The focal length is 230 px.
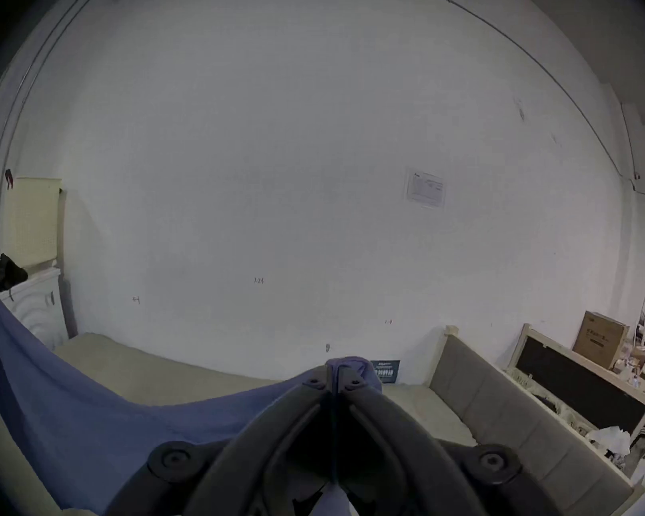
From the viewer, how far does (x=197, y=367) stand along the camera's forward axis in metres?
0.918

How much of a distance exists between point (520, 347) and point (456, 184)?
129.5 cm

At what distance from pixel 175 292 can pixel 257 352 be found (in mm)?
466

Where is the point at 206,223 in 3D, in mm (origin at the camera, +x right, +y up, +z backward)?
(-482, 148, -870)

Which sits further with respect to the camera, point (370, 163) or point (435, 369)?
point (435, 369)

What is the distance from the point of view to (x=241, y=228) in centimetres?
88.8

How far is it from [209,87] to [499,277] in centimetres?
180.2

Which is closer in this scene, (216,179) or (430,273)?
(216,179)

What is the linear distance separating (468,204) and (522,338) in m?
1.122

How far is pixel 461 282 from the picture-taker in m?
1.020

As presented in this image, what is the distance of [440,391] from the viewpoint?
882 millimetres

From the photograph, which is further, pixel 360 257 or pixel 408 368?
pixel 408 368

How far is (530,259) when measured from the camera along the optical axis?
1.062m

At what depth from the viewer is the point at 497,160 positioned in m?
0.946

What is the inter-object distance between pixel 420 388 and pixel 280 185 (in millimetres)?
1178

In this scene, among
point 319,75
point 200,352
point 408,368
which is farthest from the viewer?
point 408,368

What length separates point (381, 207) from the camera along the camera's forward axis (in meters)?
0.931

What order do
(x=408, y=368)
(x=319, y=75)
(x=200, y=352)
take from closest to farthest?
(x=319, y=75)
(x=200, y=352)
(x=408, y=368)

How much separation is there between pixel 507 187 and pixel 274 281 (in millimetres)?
1349

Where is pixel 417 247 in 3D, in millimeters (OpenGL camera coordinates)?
(430, 51, -972)

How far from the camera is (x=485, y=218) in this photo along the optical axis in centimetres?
98.8

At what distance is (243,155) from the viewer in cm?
84.7

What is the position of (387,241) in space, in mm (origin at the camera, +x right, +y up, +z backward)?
(279, 73, -954)
